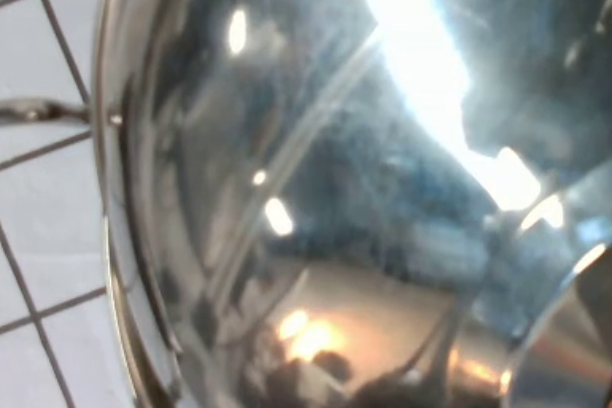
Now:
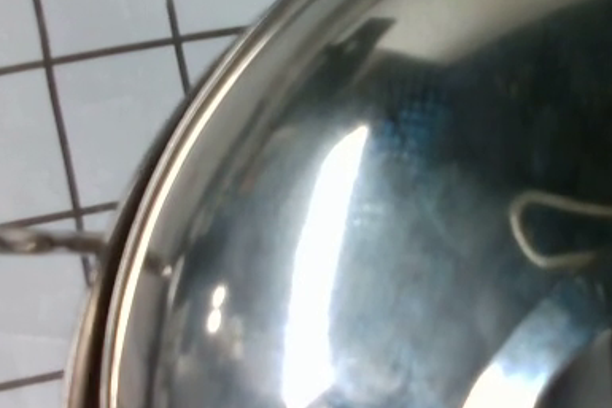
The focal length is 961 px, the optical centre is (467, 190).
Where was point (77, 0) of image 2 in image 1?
out of view
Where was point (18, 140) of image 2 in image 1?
[27, 69]
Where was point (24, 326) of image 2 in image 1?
[70, 246]
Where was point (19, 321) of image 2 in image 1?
[65, 242]
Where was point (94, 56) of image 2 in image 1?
out of view
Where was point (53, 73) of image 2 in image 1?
out of view
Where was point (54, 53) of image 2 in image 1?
out of view
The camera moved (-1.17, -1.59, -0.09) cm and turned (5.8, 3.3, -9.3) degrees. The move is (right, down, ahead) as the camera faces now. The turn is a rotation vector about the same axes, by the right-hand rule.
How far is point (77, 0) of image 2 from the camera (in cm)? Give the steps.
Same point in image 1: out of view, so can't triangulate
Depth by eye ≈ 32.7 cm
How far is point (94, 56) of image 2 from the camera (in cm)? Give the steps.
Same point in image 1: out of view, so can't triangulate
Depth by eye ≈ 32.6 cm
